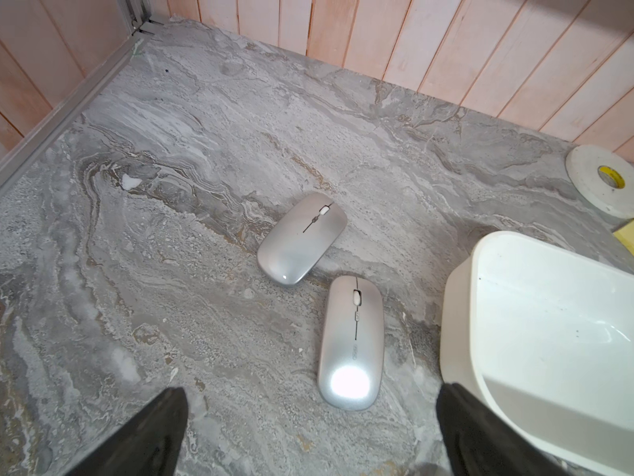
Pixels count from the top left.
At what distance from the camera does the spot at x=344, y=243 appear? Roughly is fine. Spell it out. Answer: Two hundred ninety-seven millimetres.
Give the 3D distance separating the spot at x=512, y=117 and the spot at x=161, y=344. Roughly is fine. Spell it out. Answer: Five hundred ninety-two millimetres.
Depth comparison between the spot at x=109, y=216 and the spot at x=337, y=453: which is farther? Answer: The spot at x=109, y=216.
Report the depth value at the spot at x=512, y=117. Roughly is fine. Spell it out. Answer: Four hundred sixty-two millimetres.
How far apart are the spot at x=344, y=294 and the spot at x=337, y=453 in real space, point to point? Roughly is fine. Spell it out. Answer: One hundred nineteen millimetres.
